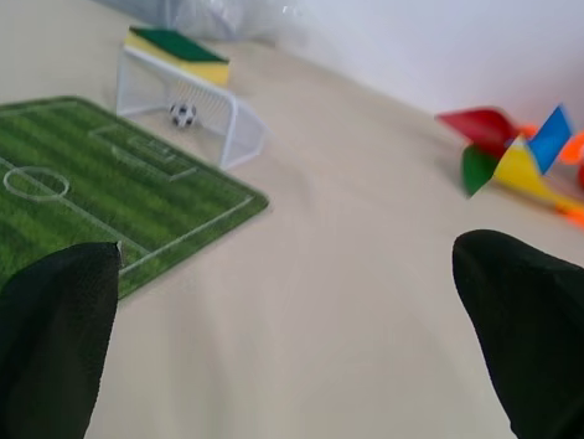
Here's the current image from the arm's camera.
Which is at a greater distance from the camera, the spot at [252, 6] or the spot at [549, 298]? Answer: spot at [252, 6]
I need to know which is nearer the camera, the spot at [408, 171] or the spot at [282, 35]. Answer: spot at [408, 171]
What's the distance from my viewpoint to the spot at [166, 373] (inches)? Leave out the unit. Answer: 7.2
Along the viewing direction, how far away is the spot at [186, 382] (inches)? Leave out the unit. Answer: 7.2
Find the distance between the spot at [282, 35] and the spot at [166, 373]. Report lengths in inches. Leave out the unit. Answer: 29.0
